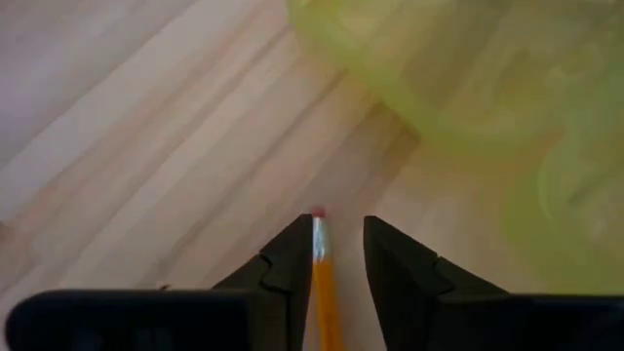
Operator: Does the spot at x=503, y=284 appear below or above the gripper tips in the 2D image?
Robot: Below.
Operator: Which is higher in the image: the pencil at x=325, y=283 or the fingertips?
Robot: The fingertips.
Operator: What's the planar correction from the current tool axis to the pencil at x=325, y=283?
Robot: 0.6 centimeters left / 2.6 centimeters down.
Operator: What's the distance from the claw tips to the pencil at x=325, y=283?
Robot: 2.7 centimeters.
